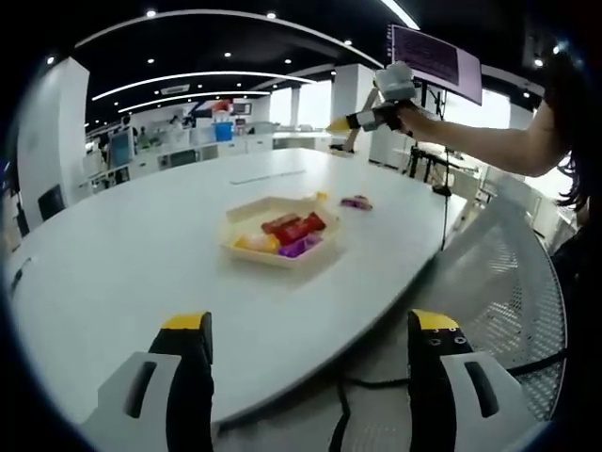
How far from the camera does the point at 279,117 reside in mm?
5351

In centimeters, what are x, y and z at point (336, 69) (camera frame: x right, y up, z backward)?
(63.3, 370.5, -350.6)

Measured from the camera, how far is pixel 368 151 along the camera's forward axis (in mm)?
4241

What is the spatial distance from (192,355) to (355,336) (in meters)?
0.171

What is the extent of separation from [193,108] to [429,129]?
715.4cm

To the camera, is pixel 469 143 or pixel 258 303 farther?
pixel 469 143

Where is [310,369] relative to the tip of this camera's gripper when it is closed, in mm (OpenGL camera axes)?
(4, -81, -28)

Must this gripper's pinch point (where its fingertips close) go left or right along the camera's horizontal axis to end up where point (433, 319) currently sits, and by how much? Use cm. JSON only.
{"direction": "right", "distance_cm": 7.3}

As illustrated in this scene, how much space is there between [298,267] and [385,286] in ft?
0.413

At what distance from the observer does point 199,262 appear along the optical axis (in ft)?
0.893

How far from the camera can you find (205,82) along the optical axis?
416.2 centimetres

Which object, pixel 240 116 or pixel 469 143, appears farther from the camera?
pixel 240 116

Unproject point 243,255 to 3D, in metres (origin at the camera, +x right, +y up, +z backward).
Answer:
(-0.092, -0.038, -0.265)

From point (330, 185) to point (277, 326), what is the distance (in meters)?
0.515

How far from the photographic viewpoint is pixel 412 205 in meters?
0.527

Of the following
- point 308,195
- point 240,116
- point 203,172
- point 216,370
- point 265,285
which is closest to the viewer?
point 216,370

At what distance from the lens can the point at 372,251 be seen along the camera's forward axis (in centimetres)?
32.5

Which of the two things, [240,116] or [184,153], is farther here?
[240,116]

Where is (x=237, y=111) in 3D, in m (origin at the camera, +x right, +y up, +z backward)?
(-1.952, 3.183, -4.496)

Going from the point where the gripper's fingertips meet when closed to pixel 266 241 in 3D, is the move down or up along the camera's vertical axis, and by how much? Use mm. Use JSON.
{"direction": "up", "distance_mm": 31}

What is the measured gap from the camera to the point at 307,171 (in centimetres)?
77.0

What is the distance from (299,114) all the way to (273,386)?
19.953ft

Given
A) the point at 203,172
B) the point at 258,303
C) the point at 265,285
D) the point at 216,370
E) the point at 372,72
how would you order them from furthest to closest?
1. the point at 372,72
2. the point at 203,172
3. the point at 265,285
4. the point at 258,303
5. the point at 216,370

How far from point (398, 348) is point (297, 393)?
119 millimetres

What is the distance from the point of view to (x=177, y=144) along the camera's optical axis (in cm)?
180.0

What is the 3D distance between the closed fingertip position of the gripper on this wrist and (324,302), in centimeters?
11.3

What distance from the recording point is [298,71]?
418.5 centimetres
